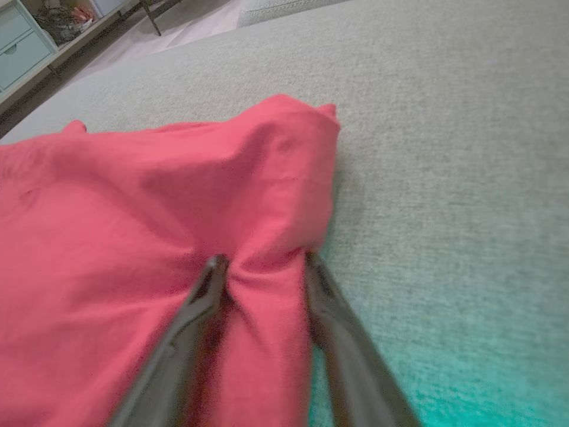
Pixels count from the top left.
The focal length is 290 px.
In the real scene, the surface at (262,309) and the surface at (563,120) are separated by 0.12 metres, point to point.
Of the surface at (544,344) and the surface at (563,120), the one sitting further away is the surface at (563,120).
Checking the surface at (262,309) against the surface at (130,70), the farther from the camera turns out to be the surface at (130,70).
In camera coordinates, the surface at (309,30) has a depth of 0.23 metres.
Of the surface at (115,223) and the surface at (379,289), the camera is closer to the surface at (379,289).
